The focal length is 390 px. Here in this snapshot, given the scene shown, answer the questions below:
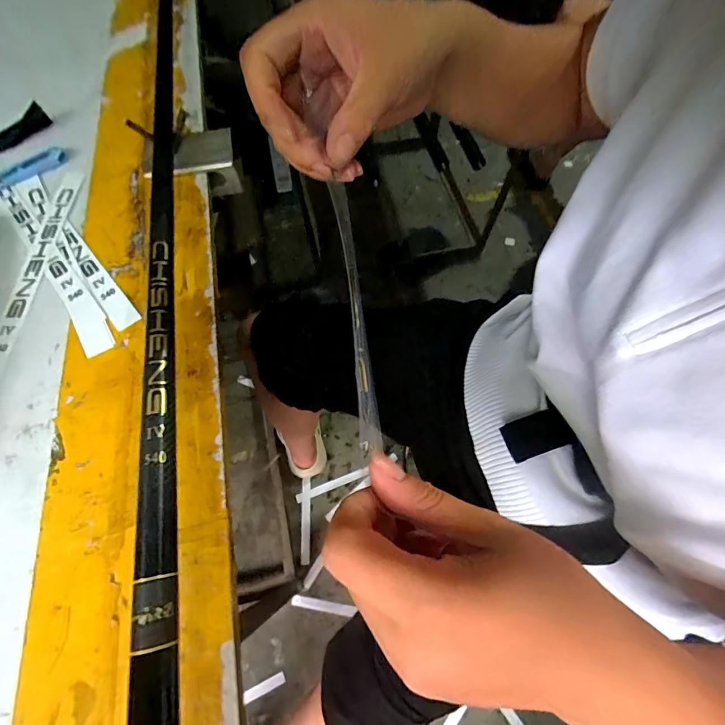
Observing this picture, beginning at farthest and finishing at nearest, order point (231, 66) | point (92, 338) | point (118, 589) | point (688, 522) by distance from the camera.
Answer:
point (231, 66) → point (92, 338) → point (118, 589) → point (688, 522)

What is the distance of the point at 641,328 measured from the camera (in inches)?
8.75

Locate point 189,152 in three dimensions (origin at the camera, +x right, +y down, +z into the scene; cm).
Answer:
(-16.5, -20.0, 37.1)

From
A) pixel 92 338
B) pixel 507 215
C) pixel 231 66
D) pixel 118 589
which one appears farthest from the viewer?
pixel 507 215

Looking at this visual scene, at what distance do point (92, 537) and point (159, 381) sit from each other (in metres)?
0.102

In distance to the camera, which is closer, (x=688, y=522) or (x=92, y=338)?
(x=688, y=522)

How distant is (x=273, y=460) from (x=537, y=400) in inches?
28.78

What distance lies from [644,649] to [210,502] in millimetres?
227

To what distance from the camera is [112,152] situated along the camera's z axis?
386 mm

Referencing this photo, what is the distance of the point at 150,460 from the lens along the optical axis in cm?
22.2

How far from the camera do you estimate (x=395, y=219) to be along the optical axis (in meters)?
1.250

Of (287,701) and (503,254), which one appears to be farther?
(503,254)

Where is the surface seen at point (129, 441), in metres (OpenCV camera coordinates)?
(-0.158, 0.054, 0.263)

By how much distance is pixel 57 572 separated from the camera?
0.748ft

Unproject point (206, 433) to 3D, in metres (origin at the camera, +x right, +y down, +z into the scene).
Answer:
(-0.106, 0.049, 0.265)

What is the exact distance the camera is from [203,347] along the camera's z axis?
0.295 m

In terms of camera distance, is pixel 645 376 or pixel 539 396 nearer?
pixel 645 376

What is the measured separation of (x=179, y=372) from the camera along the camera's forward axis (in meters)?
0.285

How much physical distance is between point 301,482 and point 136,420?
70.4 cm

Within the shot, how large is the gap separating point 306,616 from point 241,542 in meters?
0.217

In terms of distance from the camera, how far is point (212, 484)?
0.250m

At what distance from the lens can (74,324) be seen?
29.8cm

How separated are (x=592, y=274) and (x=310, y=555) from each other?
82.3 cm
